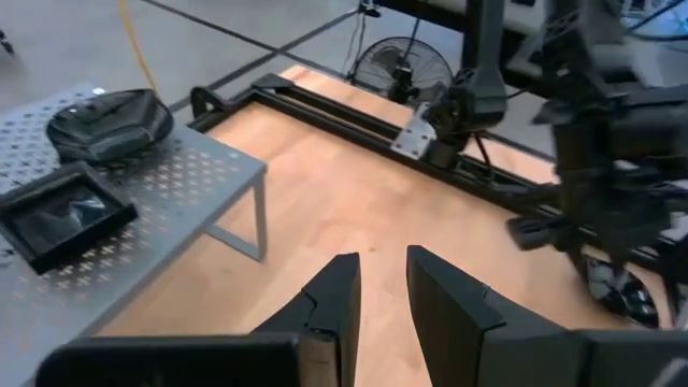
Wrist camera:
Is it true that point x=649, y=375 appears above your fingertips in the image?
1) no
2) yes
1)
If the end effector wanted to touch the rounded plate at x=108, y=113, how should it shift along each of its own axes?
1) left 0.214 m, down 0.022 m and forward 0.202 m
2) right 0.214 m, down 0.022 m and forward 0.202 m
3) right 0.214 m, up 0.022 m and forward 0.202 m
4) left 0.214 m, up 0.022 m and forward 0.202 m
4)
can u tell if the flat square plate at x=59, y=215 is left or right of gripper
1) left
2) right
1)
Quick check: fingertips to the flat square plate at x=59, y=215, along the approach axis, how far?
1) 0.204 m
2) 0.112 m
2)
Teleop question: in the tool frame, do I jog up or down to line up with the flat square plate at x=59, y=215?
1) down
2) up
1)
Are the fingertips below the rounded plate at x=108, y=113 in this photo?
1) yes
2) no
1)
